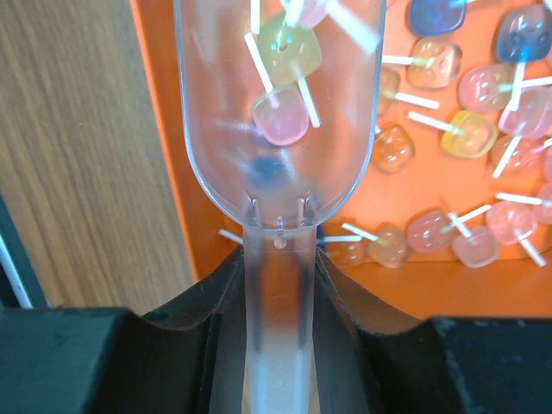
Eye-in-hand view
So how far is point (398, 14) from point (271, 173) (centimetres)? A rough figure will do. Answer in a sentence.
Measured in 3D, the distance from point (398, 14) to point (271, 173) is 10 cm.
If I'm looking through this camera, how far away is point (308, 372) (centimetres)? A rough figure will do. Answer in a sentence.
The camera sees point (308, 372) at a depth of 12 cm.
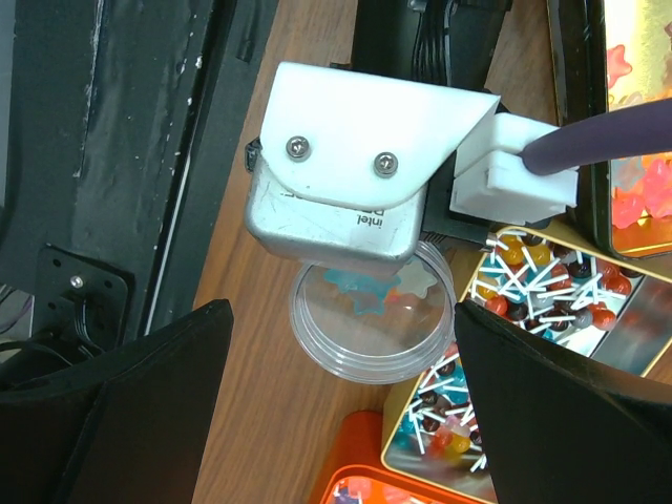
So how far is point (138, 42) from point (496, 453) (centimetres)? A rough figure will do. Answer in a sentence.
Measured in 3D, the distance from point (138, 42) to point (496, 453) is 27 cm.
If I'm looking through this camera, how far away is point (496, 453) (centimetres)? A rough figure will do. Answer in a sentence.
The camera sees point (496, 453) at a depth of 11 cm.
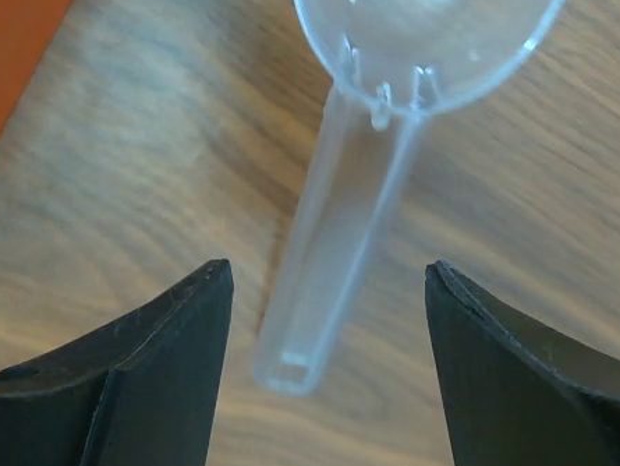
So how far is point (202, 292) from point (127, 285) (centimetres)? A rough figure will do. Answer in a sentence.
Measured in 3D, the distance from point (202, 292) to point (127, 285) is 8 cm.
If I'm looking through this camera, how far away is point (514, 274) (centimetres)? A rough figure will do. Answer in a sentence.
The camera sees point (514, 274) at a depth of 19 cm.
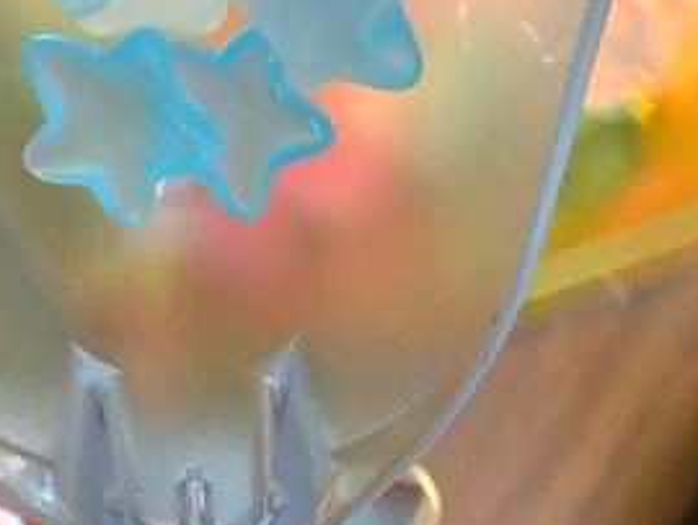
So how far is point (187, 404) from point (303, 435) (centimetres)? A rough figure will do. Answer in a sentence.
Measured in 3D, the distance from point (187, 404) to point (303, 435) is 1 cm.
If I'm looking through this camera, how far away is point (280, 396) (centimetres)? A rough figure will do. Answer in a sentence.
The camera sees point (280, 396) at a depth of 9 cm.
